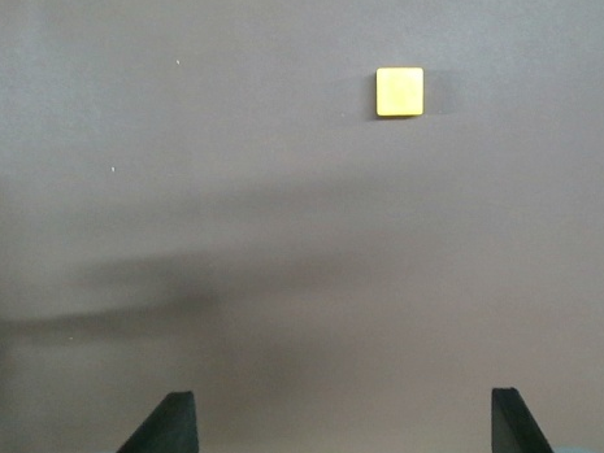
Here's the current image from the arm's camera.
the block at x=398, y=83 grasp width (centimeters) = 4.9
